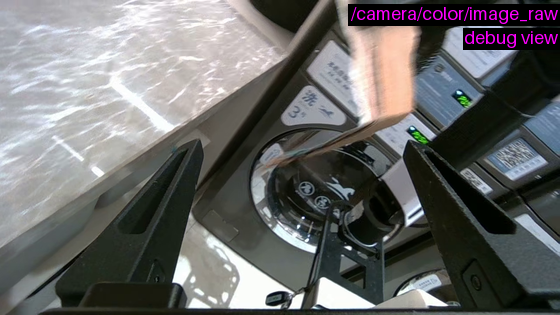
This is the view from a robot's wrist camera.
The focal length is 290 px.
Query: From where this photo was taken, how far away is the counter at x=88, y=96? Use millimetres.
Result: 377 mm or so.
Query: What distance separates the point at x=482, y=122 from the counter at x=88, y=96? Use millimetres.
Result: Around 530 mm, point to point.
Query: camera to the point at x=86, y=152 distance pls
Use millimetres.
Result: It's 327 mm away.
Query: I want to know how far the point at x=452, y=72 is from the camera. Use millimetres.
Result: 658 mm from the camera.
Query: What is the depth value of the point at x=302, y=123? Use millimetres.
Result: About 849 mm.
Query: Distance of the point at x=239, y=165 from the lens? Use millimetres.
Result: Its depth is about 1017 mm.
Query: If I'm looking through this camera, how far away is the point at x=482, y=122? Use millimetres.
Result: Roughly 379 mm.
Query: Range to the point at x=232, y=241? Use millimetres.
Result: Around 1260 mm.
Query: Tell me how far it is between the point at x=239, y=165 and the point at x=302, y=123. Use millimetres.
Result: They're about 299 mm apart.
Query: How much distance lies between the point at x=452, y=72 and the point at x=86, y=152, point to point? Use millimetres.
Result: Straight line: 739 mm.
